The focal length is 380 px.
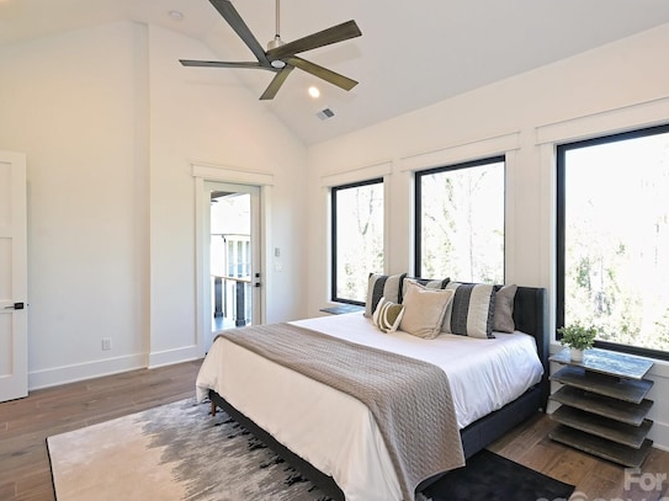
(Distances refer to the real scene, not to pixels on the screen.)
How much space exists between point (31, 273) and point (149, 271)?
106 centimetres

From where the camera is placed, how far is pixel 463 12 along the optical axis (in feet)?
9.73

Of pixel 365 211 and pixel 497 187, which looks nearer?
pixel 497 187

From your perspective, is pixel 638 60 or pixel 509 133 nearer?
pixel 638 60

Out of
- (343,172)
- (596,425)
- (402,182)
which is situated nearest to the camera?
(596,425)

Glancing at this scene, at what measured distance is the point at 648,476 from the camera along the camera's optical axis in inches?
87.8

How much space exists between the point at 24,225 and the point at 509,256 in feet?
14.9

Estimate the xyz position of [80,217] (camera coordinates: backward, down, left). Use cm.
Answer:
(-425, -36, 273)

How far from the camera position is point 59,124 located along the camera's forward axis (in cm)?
411

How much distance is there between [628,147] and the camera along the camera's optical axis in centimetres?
278

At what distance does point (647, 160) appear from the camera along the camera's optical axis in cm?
269

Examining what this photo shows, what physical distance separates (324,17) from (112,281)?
365cm

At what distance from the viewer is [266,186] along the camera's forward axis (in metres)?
5.47

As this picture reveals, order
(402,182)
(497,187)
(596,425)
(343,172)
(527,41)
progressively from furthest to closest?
1. (343,172)
2. (402,182)
3. (497,187)
4. (527,41)
5. (596,425)

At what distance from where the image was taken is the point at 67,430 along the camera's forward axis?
3095 mm

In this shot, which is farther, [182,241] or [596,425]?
[182,241]

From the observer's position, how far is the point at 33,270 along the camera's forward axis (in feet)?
13.1

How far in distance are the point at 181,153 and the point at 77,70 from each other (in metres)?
1.27

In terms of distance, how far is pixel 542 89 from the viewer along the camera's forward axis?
3.09 metres

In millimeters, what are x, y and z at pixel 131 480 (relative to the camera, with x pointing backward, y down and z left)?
(-2385, 1395, 1223)

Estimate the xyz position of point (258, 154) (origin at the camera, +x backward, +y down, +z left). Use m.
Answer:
(-5.38, -1.36, 1.06)

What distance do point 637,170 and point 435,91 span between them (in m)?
1.97

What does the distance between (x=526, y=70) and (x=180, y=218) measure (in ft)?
13.4
